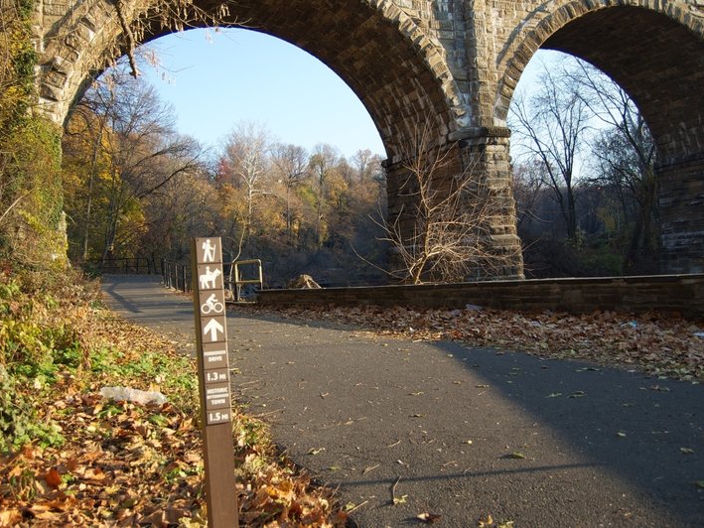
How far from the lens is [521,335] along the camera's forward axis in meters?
8.06

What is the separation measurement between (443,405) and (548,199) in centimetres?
5544

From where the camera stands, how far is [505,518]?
2.77m

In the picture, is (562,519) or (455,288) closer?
(562,519)

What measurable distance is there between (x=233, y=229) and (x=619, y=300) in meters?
37.5

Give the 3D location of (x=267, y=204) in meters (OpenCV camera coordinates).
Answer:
(-6.68, -4.67, 48.52)

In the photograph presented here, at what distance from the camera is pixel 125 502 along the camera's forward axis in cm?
299

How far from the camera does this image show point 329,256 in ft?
153

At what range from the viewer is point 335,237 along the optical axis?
56385 millimetres

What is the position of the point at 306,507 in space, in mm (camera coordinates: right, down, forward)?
(-216, 1150, 2901)

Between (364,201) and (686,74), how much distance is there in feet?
125

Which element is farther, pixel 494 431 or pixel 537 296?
pixel 537 296

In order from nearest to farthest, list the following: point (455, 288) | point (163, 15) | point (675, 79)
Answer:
point (163, 15) < point (455, 288) < point (675, 79)

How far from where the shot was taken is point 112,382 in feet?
17.0

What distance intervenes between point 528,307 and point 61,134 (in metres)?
8.77

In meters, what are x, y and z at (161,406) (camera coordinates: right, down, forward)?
(-1.42, 1.06, 4.56)

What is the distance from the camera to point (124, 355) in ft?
20.9

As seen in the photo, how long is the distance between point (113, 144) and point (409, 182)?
29042mm

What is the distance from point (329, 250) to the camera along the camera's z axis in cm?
4994

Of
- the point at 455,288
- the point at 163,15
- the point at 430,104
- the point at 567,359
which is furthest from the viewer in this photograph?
the point at 430,104

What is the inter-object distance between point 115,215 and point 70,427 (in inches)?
1442

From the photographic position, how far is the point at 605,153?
122 ft

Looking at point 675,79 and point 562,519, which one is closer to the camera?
point 562,519
